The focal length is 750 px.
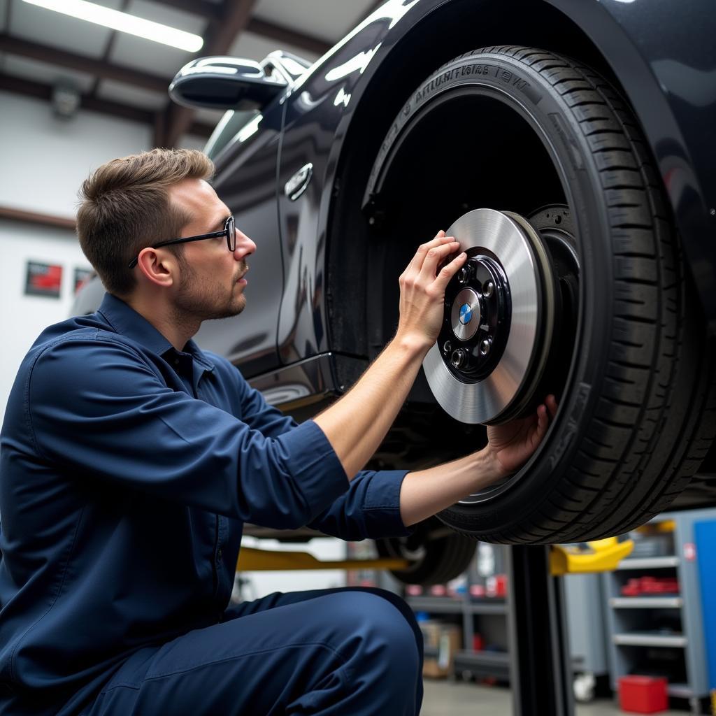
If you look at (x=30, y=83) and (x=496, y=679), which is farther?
(x=30, y=83)

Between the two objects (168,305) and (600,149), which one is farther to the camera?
(168,305)

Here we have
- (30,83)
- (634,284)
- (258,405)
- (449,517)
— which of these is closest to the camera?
(634,284)

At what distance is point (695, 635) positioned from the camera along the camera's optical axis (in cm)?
385

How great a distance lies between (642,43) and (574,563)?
57.7 inches

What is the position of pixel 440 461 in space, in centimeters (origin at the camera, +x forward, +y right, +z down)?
(131, 14, 18)

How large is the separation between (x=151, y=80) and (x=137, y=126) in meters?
0.66

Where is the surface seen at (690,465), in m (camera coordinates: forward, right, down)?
(0.81, 0.36, 0.12)

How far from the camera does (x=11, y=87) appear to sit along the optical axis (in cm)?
622

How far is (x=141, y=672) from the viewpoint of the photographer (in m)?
0.84

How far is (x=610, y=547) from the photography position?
6.75 ft

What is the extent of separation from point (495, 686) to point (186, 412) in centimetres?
454

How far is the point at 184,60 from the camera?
6.08 m

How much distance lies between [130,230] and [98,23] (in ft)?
14.9

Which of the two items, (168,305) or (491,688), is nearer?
(168,305)

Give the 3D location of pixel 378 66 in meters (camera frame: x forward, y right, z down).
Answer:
(1.06, 0.03, -0.41)

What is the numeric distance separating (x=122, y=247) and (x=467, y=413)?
0.56 meters

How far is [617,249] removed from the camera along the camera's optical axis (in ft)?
2.39

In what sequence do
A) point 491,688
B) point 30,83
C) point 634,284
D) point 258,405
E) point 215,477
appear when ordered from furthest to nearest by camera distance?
1. point 30,83
2. point 491,688
3. point 258,405
4. point 215,477
5. point 634,284

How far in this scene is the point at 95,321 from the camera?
1.03 metres

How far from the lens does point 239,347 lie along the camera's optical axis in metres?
1.46

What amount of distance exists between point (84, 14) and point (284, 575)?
4629 millimetres

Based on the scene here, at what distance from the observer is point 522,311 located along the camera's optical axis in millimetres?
826
